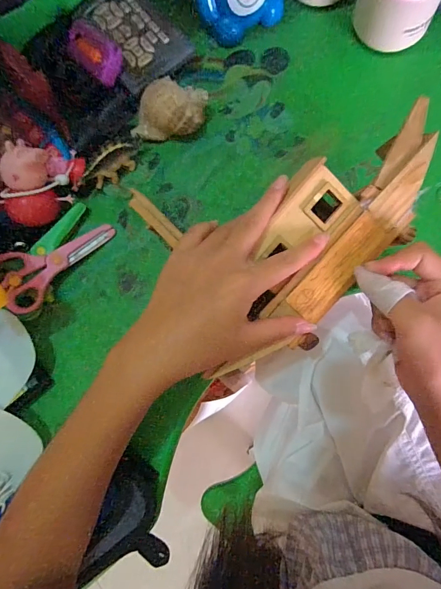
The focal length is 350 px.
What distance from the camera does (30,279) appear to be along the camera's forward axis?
35.4 cm

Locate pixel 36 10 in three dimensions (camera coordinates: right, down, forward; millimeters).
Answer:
(-193, -299, 396)

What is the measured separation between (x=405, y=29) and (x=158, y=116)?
248 millimetres

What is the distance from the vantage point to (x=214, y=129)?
37.3 cm

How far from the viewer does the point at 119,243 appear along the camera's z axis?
36.4cm

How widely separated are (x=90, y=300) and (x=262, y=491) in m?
0.331

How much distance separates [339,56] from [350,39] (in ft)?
0.067

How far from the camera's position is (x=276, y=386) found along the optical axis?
42.7 cm

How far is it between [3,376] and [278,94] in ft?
1.267

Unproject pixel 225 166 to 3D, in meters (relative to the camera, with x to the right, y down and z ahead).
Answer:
(0.006, -0.130, 0.364)

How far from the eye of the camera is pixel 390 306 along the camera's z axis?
9.31 inches

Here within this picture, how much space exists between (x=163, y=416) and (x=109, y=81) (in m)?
0.331

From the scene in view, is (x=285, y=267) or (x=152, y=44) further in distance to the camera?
(x=152, y=44)

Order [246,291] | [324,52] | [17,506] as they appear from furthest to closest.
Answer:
1. [324,52]
2. [17,506]
3. [246,291]

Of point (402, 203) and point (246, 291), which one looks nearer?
point (246, 291)

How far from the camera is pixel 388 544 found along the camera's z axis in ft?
1.059

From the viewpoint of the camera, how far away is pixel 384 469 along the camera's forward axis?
35.5 cm

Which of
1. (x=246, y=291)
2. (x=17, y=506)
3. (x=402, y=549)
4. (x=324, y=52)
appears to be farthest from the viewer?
(x=324, y=52)

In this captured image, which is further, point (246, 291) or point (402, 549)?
point (402, 549)

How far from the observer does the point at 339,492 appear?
400 mm

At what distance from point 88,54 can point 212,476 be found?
912 mm

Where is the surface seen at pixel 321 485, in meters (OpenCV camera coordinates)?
(0.124, 0.234, 0.410)

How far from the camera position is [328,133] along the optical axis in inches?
13.79
